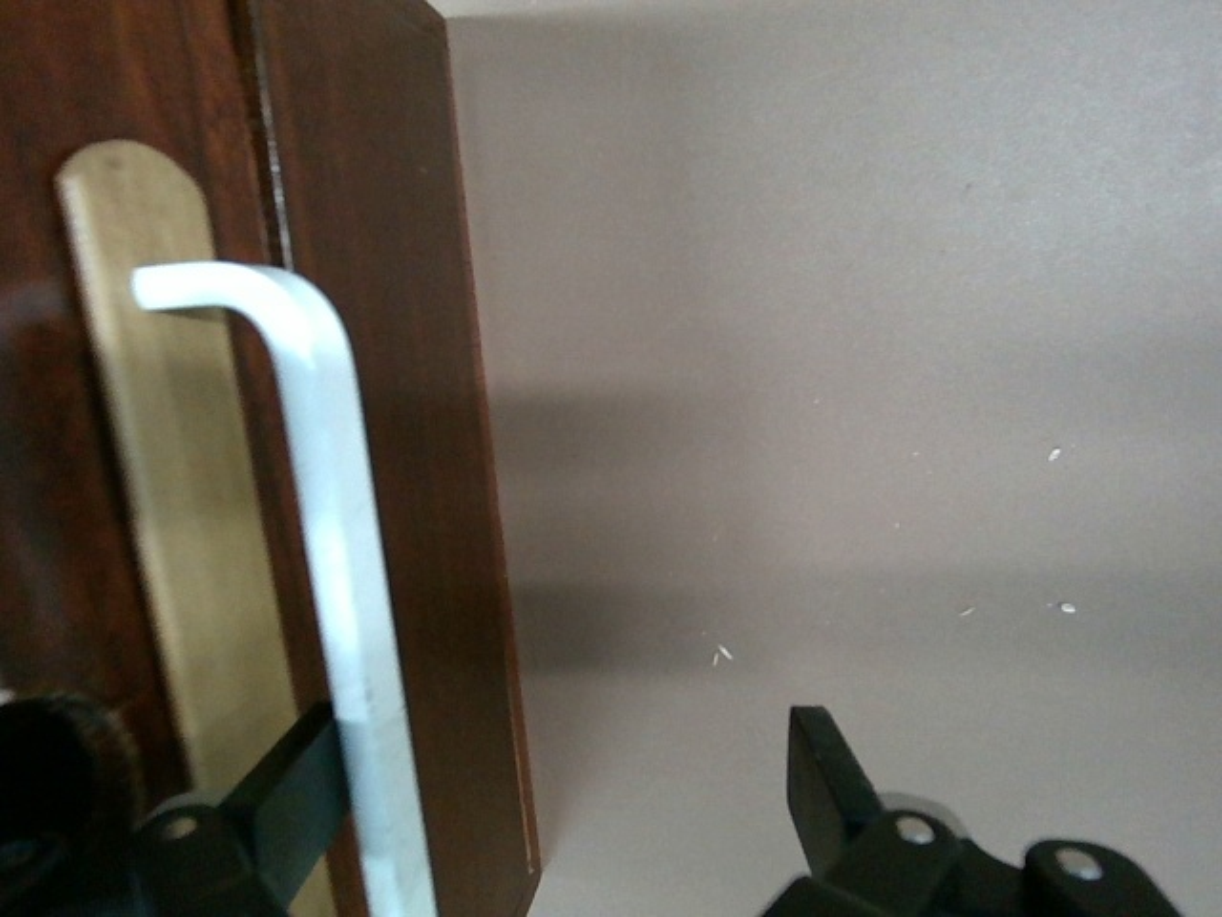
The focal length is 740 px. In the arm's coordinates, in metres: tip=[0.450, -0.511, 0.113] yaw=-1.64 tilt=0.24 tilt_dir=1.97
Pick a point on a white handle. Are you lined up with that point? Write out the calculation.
White handle: at (335, 575)
Spot straight below the gripper: (660, 561)
Error right in the picture ≈ -0.031 m
Error up in the picture ≈ 0.050 m
Picture right, in the arm's axes = (cos(yaw), sin(yaw)) = (cos(-1.64), sin(-1.64)) = (-0.069, -0.998)
Picture up, in the arm's axes = (-sin(yaw), cos(yaw)) = (0.998, -0.069)
Move = error right × picture right + error up × picture up = -0.031 × (-0.069, -0.998) + 0.050 × (0.998, -0.069) = (0.052, 0.027) m
Target = tip + move = (0.450, -0.511) + (0.052, 0.027) = (0.502, -0.484) m
Length of the move = √(0.052² + 0.027²) = 0.059 m
Lined up (within 0.02 m)? 0.059 ≥ 0.02, so no
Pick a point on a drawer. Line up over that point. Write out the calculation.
Drawer: at (163, 480)
Spot straight below the gripper: (660, 561)
Error right in the picture ≈ -0.061 m
Error up in the picture ≈ 0.067 m
Picture right, in the arm's axes = (cos(yaw), sin(yaw)) = (cos(-1.64), sin(-1.64)) = (-0.069, -0.998)
Picture up, in the arm's axes = (-sin(yaw), cos(yaw)) = (0.998, -0.069)
Move = error right × picture right + error up × picture up = -0.061 × (-0.069, -0.998) + 0.067 × (0.998, -0.069) = (0.071, 0.056) m
Target = tip + move = (0.450, -0.511) + (0.071, 0.056) = (0.521, -0.455) m
Length of the move = √(0.071² + 0.056²) = 0.090 m
Lined up already (within 0.02 m)? 0.090 ≥ 0.02, so no
